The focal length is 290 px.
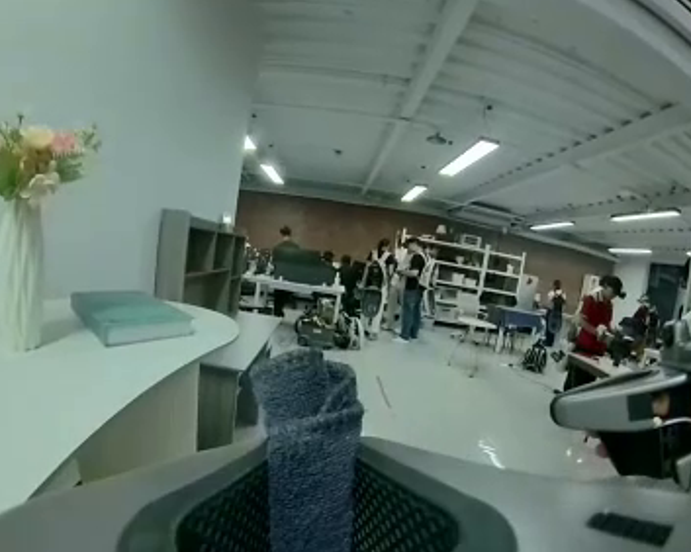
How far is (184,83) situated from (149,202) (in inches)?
22.00

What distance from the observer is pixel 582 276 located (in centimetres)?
521.5

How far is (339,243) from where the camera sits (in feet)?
16.429

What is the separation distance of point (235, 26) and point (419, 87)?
1.548 meters

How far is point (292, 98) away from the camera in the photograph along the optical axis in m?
2.989

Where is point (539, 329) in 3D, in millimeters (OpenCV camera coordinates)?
(3658, 955, 5084)

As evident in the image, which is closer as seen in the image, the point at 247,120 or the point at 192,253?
the point at 192,253

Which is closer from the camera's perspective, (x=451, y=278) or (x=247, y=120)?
(x=247, y=120)

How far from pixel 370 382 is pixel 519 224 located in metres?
4.127

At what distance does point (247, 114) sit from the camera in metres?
1.908

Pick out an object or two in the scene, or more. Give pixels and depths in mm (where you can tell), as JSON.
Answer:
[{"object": "book", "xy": [130, 318], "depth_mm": 412}, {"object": "cloth", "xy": [314, 525]}]

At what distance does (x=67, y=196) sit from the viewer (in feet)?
1.881

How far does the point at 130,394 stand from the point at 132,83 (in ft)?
3.298

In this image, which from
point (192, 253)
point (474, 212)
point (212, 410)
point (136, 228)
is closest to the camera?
point (136, 228)

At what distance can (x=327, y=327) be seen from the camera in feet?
12.117

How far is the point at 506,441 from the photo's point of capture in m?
2.175

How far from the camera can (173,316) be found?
1.567 ft

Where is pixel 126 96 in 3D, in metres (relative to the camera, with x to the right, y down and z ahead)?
(-0.678, -0.594, 0.717)
